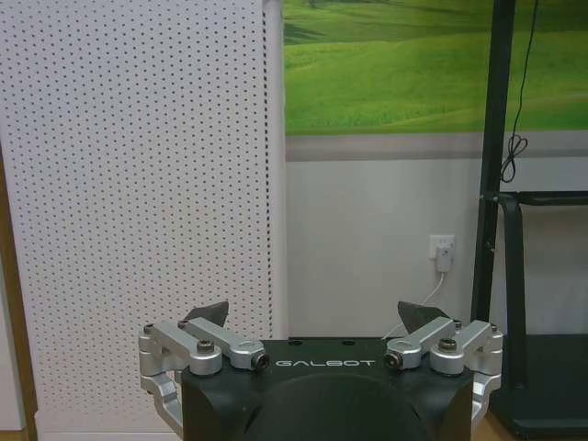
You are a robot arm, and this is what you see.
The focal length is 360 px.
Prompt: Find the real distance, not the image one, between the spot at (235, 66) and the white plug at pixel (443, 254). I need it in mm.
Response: 901

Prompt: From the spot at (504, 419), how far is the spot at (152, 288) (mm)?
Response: 879

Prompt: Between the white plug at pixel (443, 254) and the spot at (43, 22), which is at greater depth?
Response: white plug at pixel (443, 254)

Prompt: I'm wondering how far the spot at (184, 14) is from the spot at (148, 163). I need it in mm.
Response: 279

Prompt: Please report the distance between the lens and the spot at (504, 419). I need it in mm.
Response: 868

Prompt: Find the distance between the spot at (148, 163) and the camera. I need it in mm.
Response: 700

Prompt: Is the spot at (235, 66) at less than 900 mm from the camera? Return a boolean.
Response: True

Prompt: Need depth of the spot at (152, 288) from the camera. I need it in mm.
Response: 744

